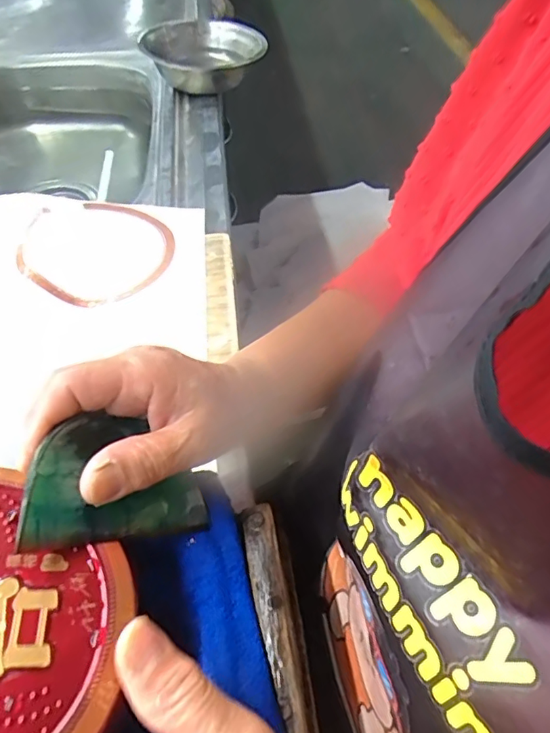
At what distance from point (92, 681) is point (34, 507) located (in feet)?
0.220

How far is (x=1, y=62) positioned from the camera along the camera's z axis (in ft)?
2.545

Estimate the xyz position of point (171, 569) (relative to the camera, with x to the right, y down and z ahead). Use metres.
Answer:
(-0.050, 0.099, 0.254)

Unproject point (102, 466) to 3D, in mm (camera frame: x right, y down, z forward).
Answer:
(-73, 42, 221)

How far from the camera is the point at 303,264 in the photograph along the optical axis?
4.017 ft

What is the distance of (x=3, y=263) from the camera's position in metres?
0.600

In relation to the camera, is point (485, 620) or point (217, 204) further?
point (217, 204)

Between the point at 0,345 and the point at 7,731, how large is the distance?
0.610m

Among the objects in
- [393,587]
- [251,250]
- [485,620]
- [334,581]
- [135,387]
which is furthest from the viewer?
[251,250]

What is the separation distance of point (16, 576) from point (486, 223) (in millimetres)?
243

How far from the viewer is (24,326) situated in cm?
69.2

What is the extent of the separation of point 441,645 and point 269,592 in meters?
0.093

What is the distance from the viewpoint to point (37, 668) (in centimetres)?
18.3

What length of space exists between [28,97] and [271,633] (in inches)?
34.94

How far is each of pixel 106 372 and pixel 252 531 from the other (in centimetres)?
11.6

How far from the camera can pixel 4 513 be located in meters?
0.214

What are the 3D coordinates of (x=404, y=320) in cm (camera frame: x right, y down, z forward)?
(6.5, -2.3, 25.9)

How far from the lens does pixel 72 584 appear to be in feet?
0.672

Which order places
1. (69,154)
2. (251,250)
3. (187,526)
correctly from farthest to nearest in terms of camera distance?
(251,250) > (69,154) > (187,526)

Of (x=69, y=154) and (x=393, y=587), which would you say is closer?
(x=393, y=587)

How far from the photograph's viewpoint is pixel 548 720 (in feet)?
0.533

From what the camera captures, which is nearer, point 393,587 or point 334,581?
point 393,587

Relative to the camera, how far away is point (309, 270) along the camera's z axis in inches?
48.35
